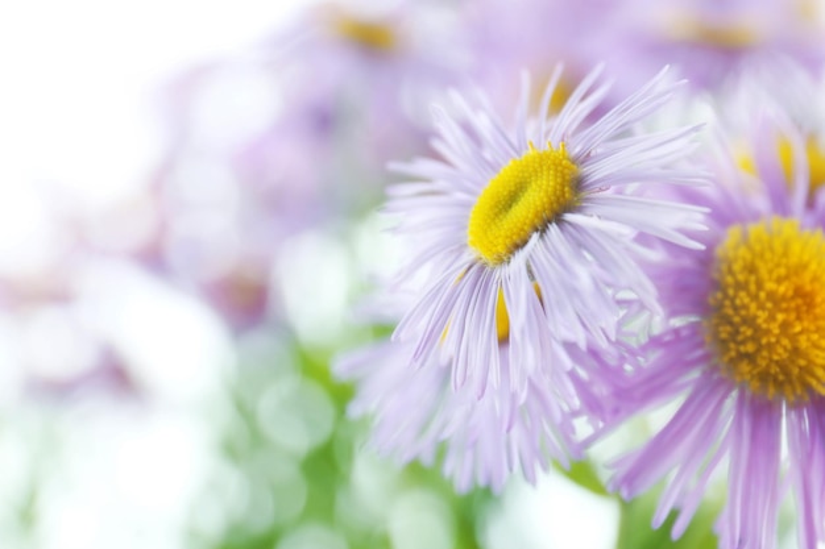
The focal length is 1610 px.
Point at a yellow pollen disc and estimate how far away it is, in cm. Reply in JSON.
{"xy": [522, 202], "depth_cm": 17.0}
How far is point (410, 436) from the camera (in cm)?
18.4
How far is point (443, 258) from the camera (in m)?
0.177
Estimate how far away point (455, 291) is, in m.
0.171
